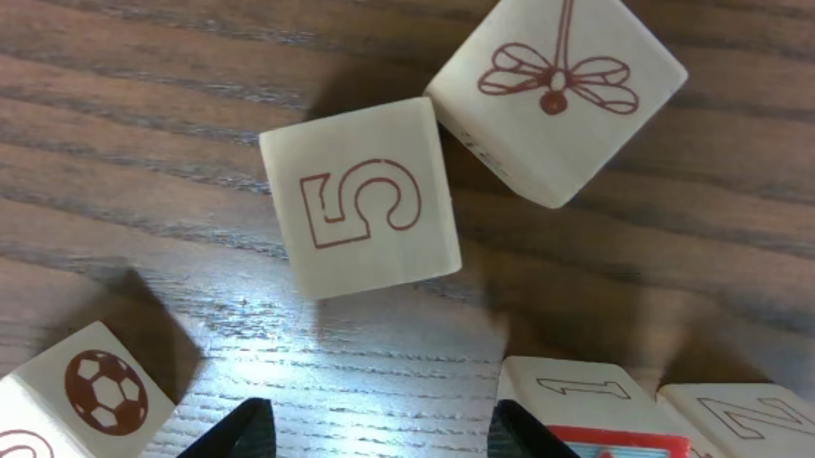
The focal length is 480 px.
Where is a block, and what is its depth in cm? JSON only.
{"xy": [560, 75], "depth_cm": 7.5}
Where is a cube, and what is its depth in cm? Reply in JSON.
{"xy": [765, 454], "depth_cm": 9.1}
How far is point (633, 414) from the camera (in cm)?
9.5
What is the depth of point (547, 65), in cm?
7.5
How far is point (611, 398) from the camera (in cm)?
10.1
